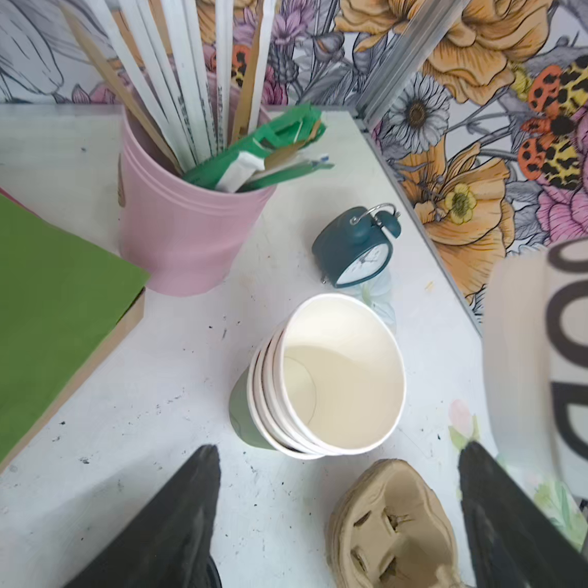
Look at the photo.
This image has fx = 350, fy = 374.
Query: how much sideways and how much vertical for the gripper to target the pink straw cup at (186, 228)
A) left by 106 millimetres, up by 3 millimetres
B) right by 106 millimetres, up by 3 millimetres
Result: A)
Query: If the end effector travels 80 millimetres straight along where it's pointed, does it stop short of the pink straw cup at (186, 228)?
A) Yes
B) No
Result: A)
